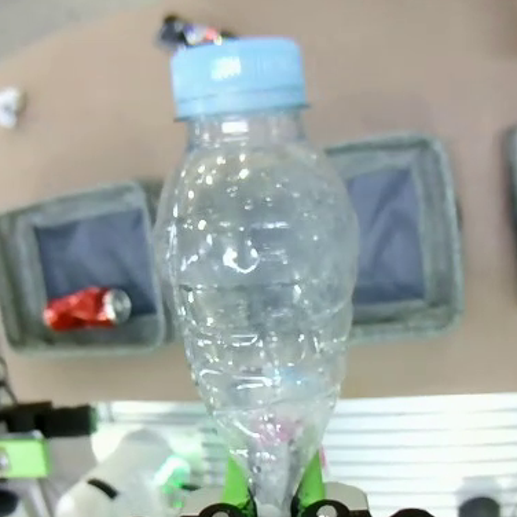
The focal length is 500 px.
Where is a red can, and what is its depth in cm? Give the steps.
Location: (92, 307)
Endpoints: (85, 289), (88, 326)
Size in the image = √((88 − 85)² + (326 − 289)²) = 37 px
Physical size ≈ 5.4 cm
Depth = focal length × physical size / size in the image = 500 × 5.4 / 37 = 73.0 cm
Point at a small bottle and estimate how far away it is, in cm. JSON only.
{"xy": [257, 220], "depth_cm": 9.6}
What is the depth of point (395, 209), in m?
0.572
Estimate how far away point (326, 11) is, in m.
0.537
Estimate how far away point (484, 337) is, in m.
0.580
